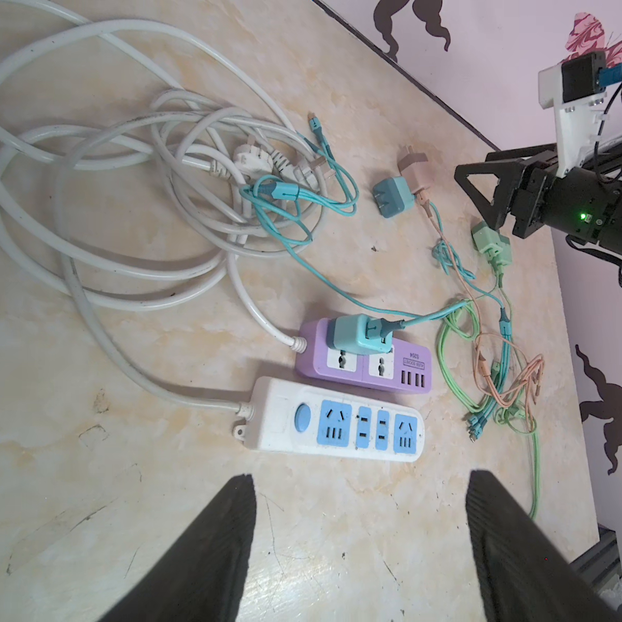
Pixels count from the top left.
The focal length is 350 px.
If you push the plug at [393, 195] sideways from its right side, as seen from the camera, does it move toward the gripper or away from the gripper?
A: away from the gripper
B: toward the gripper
B
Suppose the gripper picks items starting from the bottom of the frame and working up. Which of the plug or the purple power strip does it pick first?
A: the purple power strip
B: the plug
A
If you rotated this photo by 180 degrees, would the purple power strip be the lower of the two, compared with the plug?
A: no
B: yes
A
